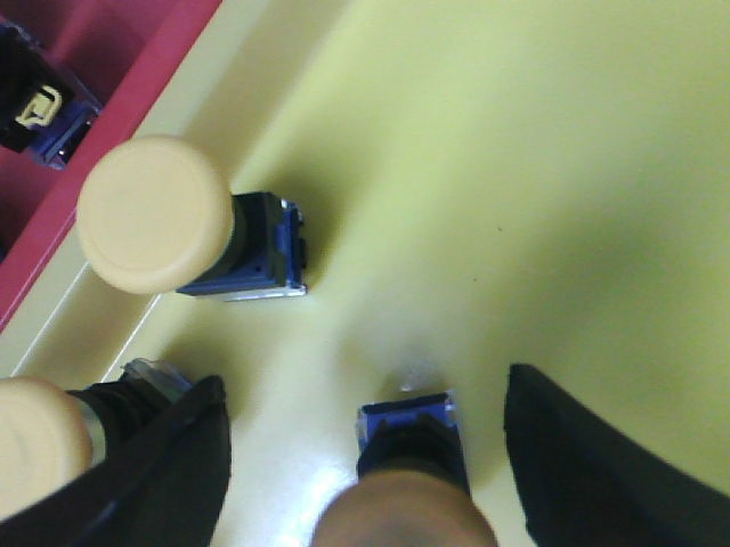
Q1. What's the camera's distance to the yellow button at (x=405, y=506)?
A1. 96 millimeters.

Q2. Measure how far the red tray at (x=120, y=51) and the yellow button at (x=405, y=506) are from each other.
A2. 211 millimeters.

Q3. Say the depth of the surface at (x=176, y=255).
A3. 129 millimeters.

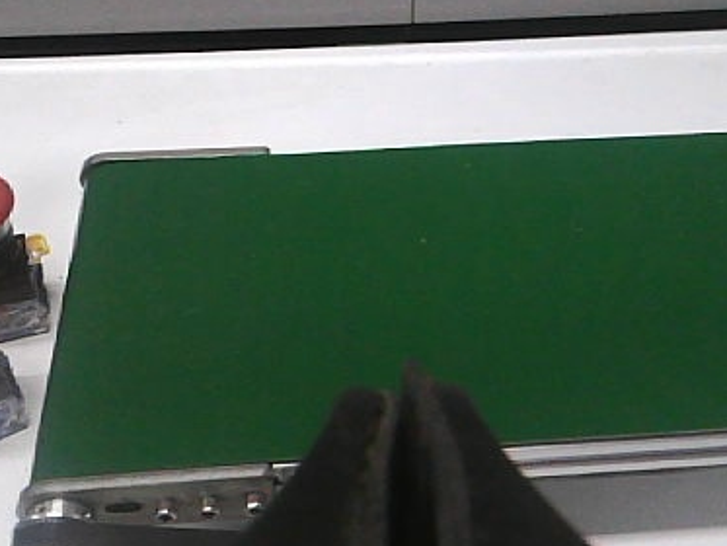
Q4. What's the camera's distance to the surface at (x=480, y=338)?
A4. 348 millimeters.

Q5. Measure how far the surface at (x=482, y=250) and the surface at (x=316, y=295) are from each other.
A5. 68 millimeters.

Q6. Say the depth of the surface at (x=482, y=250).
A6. 375 millimeters.

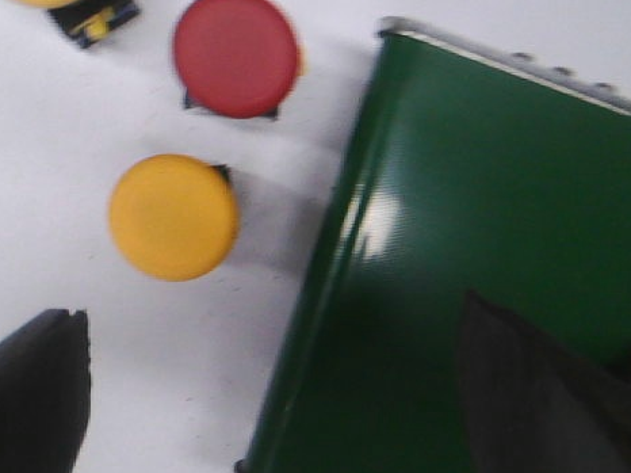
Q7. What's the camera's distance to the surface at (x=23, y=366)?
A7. 91 millimeters.

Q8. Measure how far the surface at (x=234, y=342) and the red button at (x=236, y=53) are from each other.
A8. 128 millimeters.

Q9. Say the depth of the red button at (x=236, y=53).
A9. 190 millimeters.

